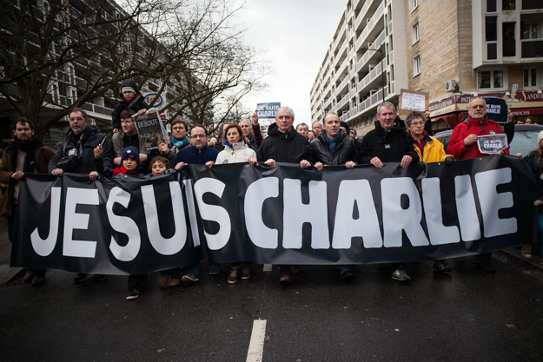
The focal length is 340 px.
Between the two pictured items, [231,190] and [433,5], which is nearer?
[231,190]

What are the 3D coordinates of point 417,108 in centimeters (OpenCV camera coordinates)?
(398, -197, 927)

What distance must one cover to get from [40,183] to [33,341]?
7.57 ft

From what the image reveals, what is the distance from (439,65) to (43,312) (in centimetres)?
2739

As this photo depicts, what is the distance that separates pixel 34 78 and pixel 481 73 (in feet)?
80.2

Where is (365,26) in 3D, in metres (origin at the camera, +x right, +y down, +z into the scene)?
(11.98, -19.60, 44.02)

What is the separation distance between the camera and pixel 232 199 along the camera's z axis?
4430mm

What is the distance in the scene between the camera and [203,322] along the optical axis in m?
3.33

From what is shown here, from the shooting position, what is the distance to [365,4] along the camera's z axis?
39803mm

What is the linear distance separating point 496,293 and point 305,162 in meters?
2.56

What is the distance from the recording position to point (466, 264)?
15.0 ft

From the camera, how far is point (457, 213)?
4187 millimetres

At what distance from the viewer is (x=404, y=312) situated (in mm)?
3269

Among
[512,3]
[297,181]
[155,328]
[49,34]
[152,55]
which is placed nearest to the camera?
[155,328]

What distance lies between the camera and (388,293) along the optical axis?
12.3 ft

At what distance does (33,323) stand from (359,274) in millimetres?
3729

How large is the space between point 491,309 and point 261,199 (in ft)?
8.97

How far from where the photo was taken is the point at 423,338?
2.80 metres

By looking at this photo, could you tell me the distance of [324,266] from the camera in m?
4.82

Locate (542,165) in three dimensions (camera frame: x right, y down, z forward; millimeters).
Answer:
(3568, -204, 4395)

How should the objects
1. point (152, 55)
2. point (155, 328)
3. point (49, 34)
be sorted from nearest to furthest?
point (155, 328) → point (49, 34) → point (152, 55)

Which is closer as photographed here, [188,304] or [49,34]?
[188,304]
